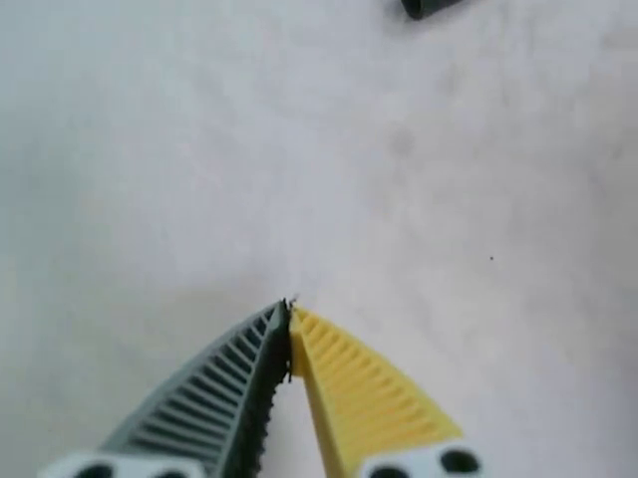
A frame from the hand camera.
Determine whether the spot at pixel (410, 436) is positioned at a distance of less than 4 centimetres from the camera.
No.
Determine whether the spot at pixel (410, 131) is positioned at a distance of less than 36 centimetres from the camera.
Yes.
Determine whether the spot at pixel (542, 204) is positioned at a distance of less than 10 centimetres from the camera.
No.
Determine whether the spot at pixel (591, 59) is positioned at a distance of less than 30 centimetres from the camera.
Yes.
Determine whether the spot at pixel (96, 328) is positioned at a distance of less than 7.1 centimetres from the camera.
No.
Determine whether the spot at pixel (430, 433) is positioned at a distance of less than 20 centimetres from the camera.
Yes.
